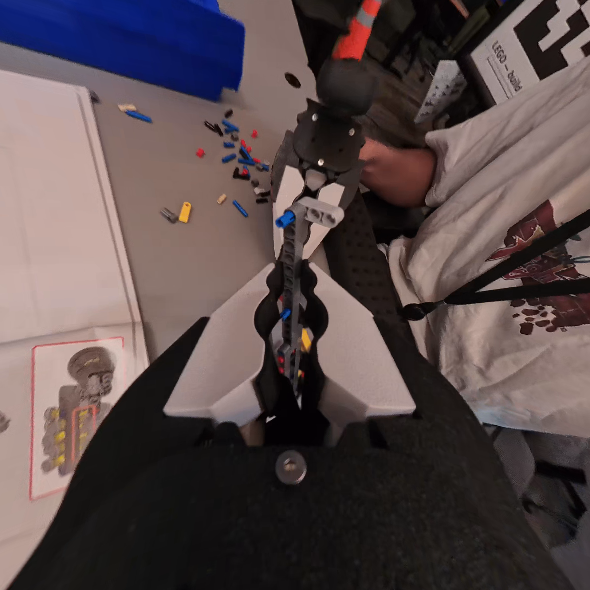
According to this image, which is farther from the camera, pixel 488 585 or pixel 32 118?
pixel 32 118

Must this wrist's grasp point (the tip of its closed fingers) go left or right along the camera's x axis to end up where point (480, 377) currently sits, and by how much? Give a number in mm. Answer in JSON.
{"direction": "right", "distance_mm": 269}

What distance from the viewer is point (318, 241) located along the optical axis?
0.942ft

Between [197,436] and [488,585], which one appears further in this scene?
[197,436]

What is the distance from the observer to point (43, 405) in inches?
6.68

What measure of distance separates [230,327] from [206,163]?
299 millimetres

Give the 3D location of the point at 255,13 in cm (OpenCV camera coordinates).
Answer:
(-7.8, -55.6, 48.9)

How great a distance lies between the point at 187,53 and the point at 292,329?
0.353 meters

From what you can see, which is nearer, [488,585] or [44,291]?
[488,585]

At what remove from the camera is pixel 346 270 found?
349 mm

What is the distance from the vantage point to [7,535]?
0.149 metres

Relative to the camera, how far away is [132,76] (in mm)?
300

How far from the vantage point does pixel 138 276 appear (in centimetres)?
23.5

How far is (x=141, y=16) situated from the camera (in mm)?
247

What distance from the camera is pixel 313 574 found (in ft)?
0.124

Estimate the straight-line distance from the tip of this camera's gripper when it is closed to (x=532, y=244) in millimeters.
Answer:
346

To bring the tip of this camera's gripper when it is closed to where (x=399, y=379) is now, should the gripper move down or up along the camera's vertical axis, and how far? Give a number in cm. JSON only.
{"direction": "down", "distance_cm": 3.9}

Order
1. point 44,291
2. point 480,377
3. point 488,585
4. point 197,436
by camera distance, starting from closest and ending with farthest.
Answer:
1. point 488,585
2. point 197,436
3. point 44,291
4. point 480,377

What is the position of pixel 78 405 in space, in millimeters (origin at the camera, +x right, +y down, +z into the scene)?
(-157, 80, 179)

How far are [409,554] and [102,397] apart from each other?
22.4 centimetres

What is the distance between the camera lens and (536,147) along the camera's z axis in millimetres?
339

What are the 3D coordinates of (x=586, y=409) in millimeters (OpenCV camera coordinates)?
(332, 130, 282)

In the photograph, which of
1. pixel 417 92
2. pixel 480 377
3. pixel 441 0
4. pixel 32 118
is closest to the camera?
pixel 32 118

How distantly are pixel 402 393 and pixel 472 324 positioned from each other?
1.237 feet

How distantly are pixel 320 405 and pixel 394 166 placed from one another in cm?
48.7

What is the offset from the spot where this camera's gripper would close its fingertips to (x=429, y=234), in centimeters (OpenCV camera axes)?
(24.0, -9.3, 28.9)

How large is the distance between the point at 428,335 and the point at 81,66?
58.0 centimetres
